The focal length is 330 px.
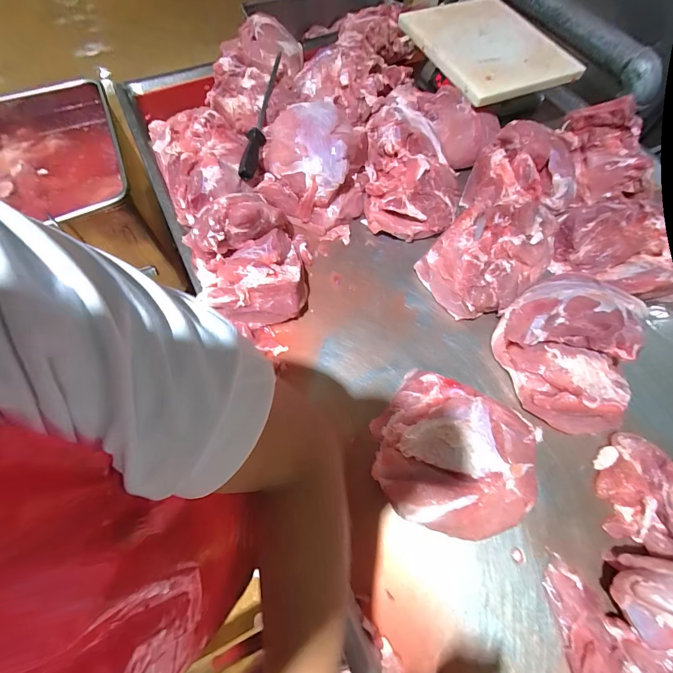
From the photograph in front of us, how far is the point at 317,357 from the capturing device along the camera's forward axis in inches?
24.07

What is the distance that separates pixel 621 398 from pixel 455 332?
26.6 cm

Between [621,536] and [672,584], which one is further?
[621,536]

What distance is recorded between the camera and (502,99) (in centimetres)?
73.6

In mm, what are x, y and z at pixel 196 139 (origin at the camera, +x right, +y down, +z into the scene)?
(-309, -435, 732)

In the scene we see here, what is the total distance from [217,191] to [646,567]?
2.929 ft

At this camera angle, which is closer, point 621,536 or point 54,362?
point 54,362

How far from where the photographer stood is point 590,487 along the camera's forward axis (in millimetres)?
524

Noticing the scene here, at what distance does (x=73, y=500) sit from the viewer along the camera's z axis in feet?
0.489

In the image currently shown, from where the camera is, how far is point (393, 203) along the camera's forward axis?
67.3 cm

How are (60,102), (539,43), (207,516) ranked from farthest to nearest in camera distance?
1. (60,102)
2. (539,43)
3. (207,516)

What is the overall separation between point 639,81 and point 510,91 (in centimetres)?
99.4

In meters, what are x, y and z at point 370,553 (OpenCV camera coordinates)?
(0.050, 0.319, 0.488)

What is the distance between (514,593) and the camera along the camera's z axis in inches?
18.34

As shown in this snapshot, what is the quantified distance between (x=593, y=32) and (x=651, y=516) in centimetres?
169.7

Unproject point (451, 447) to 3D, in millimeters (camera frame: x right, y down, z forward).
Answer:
(152, 146, 437)

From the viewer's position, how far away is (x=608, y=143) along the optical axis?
728 mm

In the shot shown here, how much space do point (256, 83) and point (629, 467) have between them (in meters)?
1.057

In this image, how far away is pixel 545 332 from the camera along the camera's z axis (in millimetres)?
542

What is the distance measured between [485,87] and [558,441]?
2.444ft

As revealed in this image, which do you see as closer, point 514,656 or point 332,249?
point 514,656

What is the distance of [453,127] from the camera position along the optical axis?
73.4 cm

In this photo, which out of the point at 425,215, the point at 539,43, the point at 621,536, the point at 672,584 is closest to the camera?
the point at 672,584
